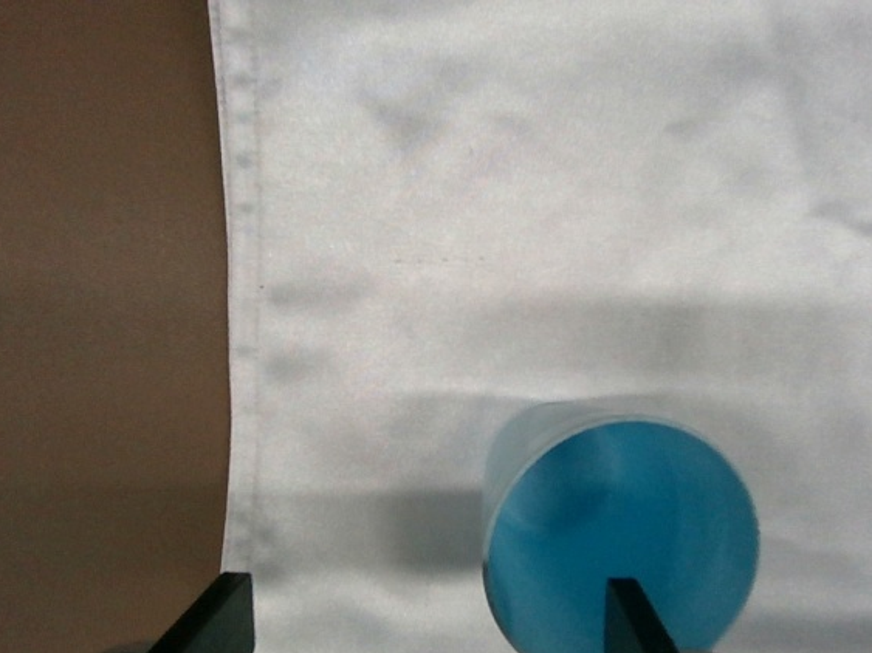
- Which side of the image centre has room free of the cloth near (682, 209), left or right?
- left
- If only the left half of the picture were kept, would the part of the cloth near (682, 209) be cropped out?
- yes
